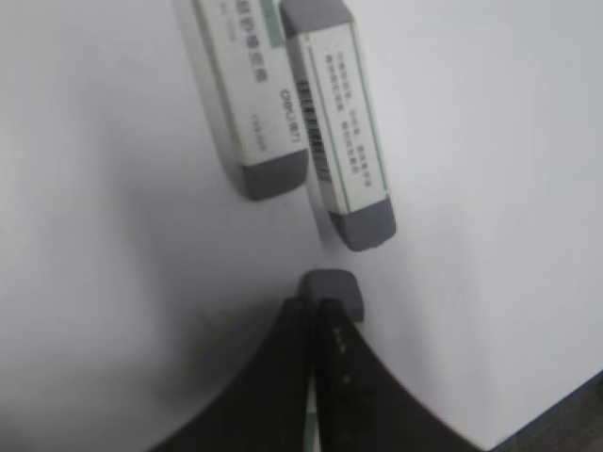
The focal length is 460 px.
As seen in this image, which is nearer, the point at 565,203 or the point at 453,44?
the point at 453,44

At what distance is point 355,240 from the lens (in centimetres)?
12.2

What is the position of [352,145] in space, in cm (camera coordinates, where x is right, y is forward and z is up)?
(1.3, 11.6, 1.6)

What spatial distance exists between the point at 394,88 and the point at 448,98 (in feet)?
0.06

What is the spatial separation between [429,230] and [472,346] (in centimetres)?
4.7

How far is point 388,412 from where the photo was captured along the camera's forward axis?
0.07m

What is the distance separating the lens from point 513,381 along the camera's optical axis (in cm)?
16.8

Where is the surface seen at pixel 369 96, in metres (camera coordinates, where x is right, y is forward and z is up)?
(0.017, 0.116, 0.028)

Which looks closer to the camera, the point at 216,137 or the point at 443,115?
the point at 216,137

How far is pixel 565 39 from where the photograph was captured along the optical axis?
0.14 metres

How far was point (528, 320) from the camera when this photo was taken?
6.46 inches

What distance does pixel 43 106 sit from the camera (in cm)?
9.8

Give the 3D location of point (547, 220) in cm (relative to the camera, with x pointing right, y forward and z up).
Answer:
(8.3, 15.8, -0.4)

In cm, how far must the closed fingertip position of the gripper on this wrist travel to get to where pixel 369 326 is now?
2.7

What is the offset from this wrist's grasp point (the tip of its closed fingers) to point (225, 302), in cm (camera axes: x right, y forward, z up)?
(-2.3, 0.2, 1.1)

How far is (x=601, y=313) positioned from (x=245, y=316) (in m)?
0.14

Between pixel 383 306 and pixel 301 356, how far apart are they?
55 millimetres

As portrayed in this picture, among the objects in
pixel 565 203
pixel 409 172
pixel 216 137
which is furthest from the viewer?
pixel 565 203

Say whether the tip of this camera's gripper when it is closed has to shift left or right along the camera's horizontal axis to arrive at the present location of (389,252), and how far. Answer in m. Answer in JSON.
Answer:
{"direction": "right", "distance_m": 0.023}

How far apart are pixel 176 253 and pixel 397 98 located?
0.07m

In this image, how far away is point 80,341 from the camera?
11.0 centimetres

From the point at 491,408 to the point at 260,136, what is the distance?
0.431ft

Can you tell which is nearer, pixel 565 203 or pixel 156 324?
pixel 156 324

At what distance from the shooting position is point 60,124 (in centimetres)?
10.0

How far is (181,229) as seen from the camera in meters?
0.11

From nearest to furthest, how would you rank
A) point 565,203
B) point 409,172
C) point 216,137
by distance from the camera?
point 216,137, point 409,172, point 565,203

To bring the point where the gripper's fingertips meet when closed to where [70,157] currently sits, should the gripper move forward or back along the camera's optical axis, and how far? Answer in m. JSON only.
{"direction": "back", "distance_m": 0.018}
